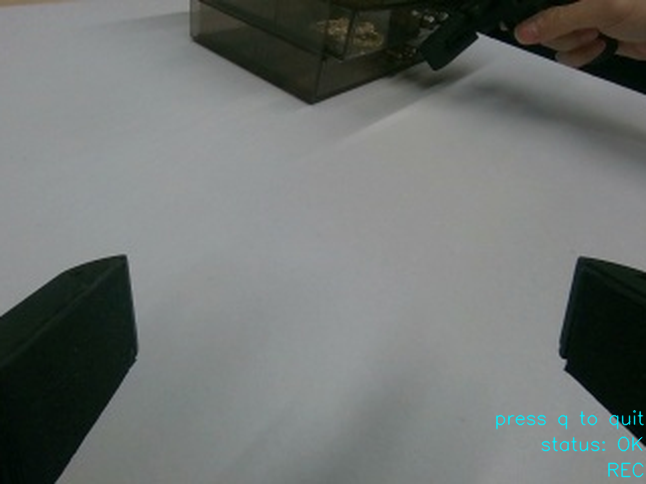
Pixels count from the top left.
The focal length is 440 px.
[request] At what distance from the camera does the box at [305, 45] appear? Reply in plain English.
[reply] From the lens, the box at [305, 45] is about 12 inches away.
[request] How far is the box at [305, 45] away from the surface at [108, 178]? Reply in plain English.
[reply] The distance separating the box at [305, 45] and the surface at [108, 178] is roughly 6 inches.
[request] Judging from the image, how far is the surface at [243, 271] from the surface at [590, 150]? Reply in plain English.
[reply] The actual distance between the surface at [243, 271] and the surface at [590, 150] is close to 12 inches.
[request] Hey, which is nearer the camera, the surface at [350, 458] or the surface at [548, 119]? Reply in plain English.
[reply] Of the surface at [350, 458] and the surface at [548, 119], the camera is closer to the surface at [350, 458].
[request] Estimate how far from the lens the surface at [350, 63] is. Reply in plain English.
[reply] Seen from the camera, the surface at [350, 63] lies at a depth of 13 inches.
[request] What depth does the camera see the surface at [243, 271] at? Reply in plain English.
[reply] The z-distance from the camera to the surface at [243, 271] is 8 inches.
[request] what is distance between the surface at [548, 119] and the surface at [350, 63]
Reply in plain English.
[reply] A string stretched from the surface at [548, 119] to the surface at [350, 63] would measure 8 inches.
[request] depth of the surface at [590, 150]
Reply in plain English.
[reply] By my estimate, the surface at [590, 150] is 14 inches from the camera.
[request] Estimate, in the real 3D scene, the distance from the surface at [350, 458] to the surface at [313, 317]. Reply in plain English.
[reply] Measured point to point, the surface at [350, 458] and the surface at [313, 317] are 2 inches apart.
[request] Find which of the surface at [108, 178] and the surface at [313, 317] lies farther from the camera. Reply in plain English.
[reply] Of the surface at [108, 178] and the surface at [313, 317], the one sitting further away is the surface at [108, 178].
